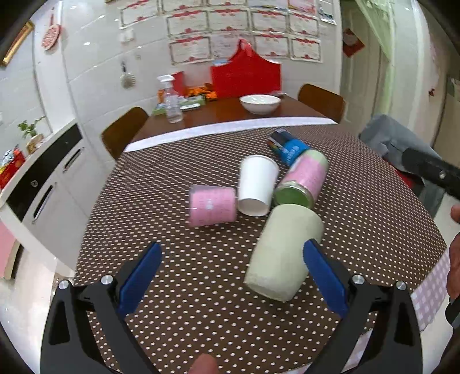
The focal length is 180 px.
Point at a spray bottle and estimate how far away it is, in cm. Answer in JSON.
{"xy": [174, 116], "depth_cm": 68.7}
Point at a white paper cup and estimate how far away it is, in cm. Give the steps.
Location: (259, 170)
Edge pixels: (247, 215), (262, 155)
Size in the image = sqrt((262 - 247)^2 + (215 - 155)^2) = 62 px
Real size ≈ 10.7 cm
Depth = focal length * real size / size in the image = 180 * 10.7 / 62 = 31.1 cm
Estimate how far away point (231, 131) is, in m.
0.552
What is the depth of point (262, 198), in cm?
26.7
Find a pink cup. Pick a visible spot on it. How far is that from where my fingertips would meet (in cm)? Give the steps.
Where the fingertips would meet: pixel (230, 238), depth ≈ 13.1 cm
Pink cup: pixel (213, 205), depth ≈ 26.0 cm
Ahead = object depth - fingertip depth = 26.0 - 13.1 = 12.9 cm
Right of the fingertips ≈ -2.6 cm
Down from the fingertips ≈ -1.5 cm
Distance = sqrt(ahead^2 + right^2 + down^2) = sqrt(12.9^2 + (-2.6)^2 + (-1.5)^2) = 13.2 cm
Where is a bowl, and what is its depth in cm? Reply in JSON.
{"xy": [258, 104], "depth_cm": 62.6}
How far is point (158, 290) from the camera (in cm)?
21.2
